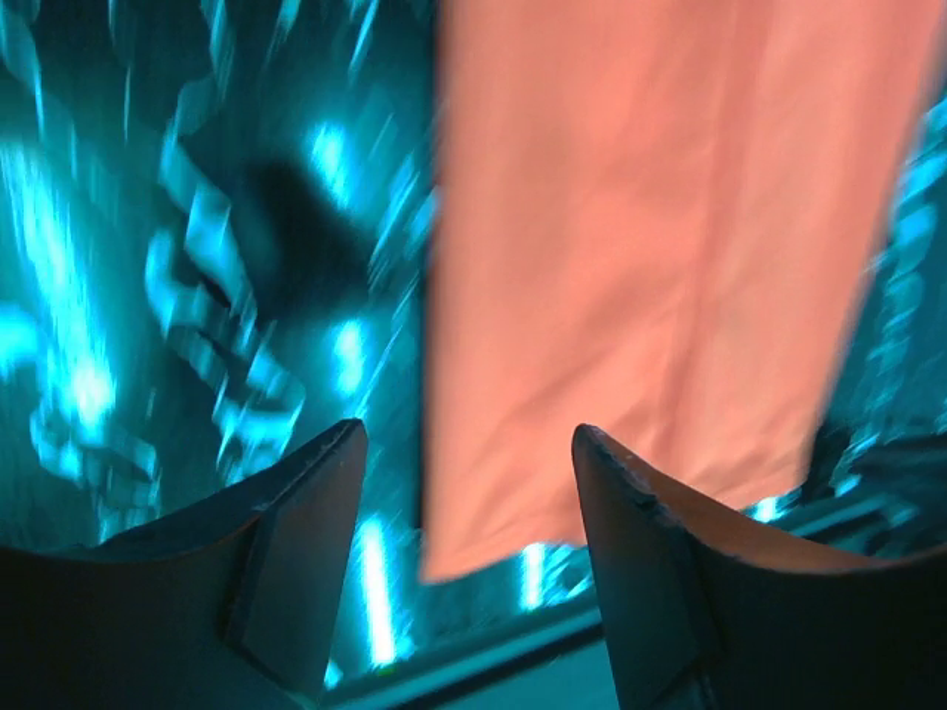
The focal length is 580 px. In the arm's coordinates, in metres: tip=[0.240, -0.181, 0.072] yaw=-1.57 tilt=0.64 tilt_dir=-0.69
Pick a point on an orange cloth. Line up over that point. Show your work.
Orange cloth: pixel (669, 170)
Going straight down, the gripper lands at: (393, 352)
Gap right in the image ≈ 0.110 m
Gap up in the image ≈ 0.059 m
Image right, in the arm's axes = (cos(yaw), sin(yaw)) = (cos(-1.57), sin(-1.57)) = (0.001, -1.000)
Image up, in the arm's axes = (-sin(yaw), cos(yaw)) = (1.000, 0.001)
Move = gap right · image right + gap up · image up = 0.110 · (0.001, -1.000) + 0.059 · (1.000, 0.001) = (0.059, -0.110) m
Goal = tip + move = (0.240, -0.181) + (0.059, -0.110) = (0.299, -0.291) m
Length of the move = √(0.059² + (-0.110)²) = 0.125 m
Lined up already (within 0.02 m)? 0.125 ≥ 0.02, so no
